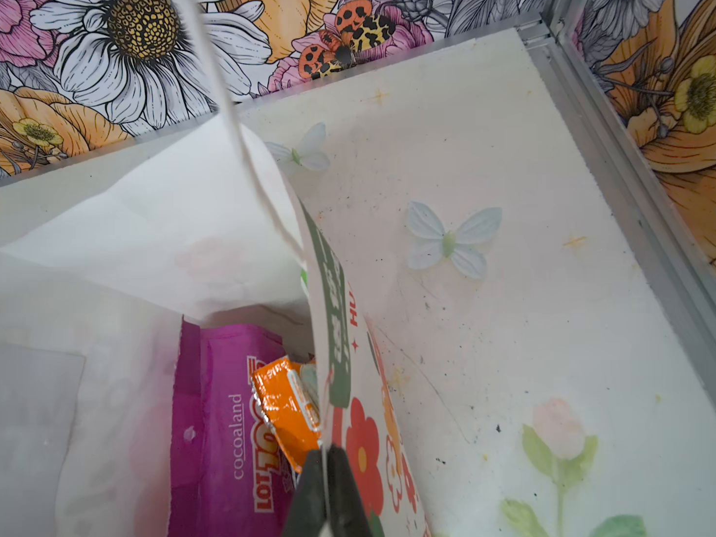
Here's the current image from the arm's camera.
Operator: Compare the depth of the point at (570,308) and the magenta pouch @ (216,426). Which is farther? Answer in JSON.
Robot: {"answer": "point at (570,308)"}
